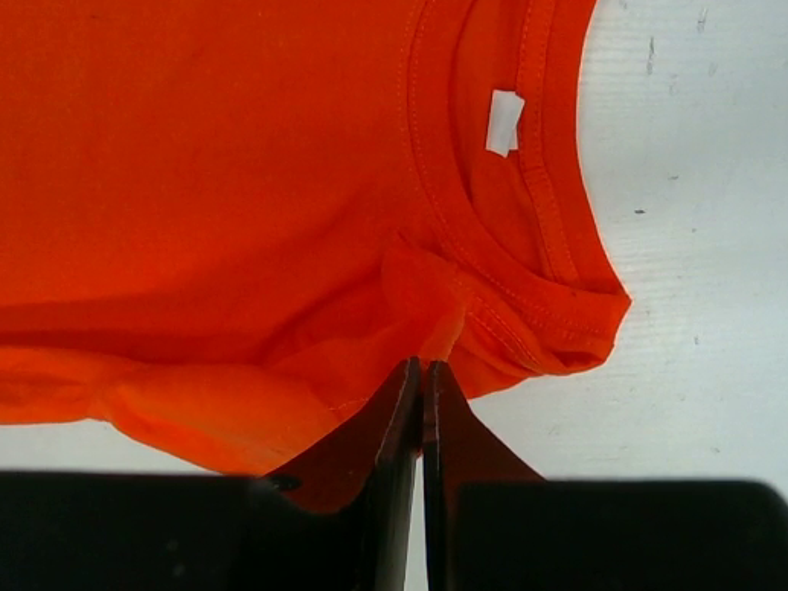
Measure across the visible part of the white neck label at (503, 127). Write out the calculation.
Actual span ≈ 2.7 cm
Opposite edges: (500, 155), (509, 90)
Span in the image = √((509 - 500)² + (155 - 90)²) = 66 px
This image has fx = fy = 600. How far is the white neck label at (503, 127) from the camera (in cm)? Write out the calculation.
Depth = focal length × actual span / span in the image = 600 × 2.7 / 66 = 24.5 cm
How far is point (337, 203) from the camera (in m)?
0.28
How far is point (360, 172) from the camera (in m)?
0.28
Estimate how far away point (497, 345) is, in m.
0.30
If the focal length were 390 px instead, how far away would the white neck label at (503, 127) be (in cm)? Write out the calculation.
Depth = focal length × actual span / span in the image = 390 × 2.7 / 66 = 16.0 cm
